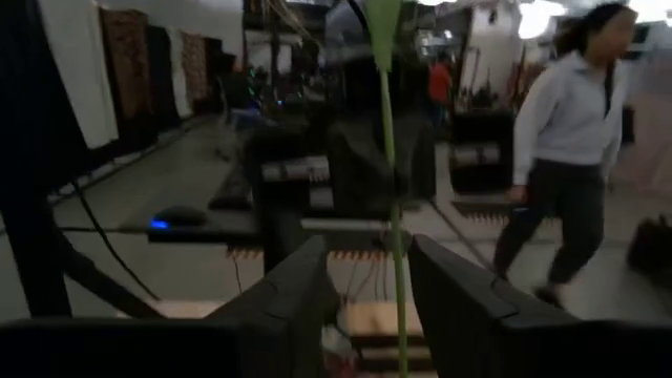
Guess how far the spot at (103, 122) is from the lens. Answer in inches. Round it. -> about 133 in
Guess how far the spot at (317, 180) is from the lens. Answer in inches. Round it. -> about 10 in
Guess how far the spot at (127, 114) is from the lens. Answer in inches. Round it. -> about 146 in
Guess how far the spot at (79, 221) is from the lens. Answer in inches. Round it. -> about 103 in
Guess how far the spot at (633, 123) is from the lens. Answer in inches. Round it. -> about 161 in
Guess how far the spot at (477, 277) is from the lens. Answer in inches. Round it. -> about 3 in
